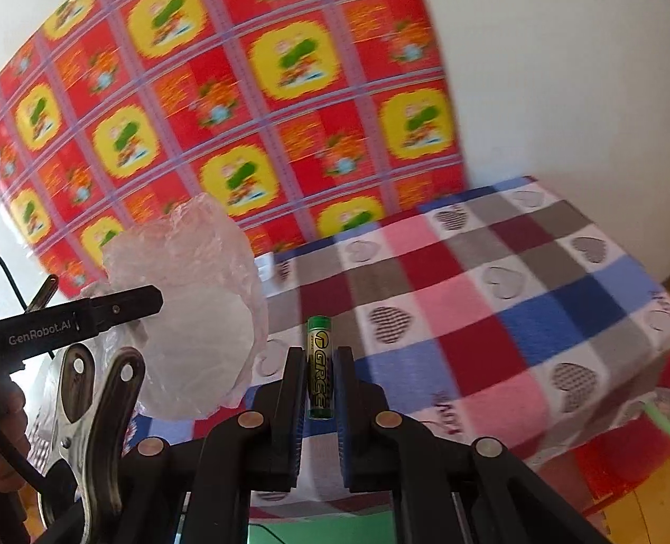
Looking through the camera, the spot at pixel x=191, y=118 is about 0.407 meters away.
The depth at the spot at pixel x=543, y=153 is 0.491 meters.
Seen from the camera, the counter at x=506, y=299 lies at a depth of 0.332 meters.
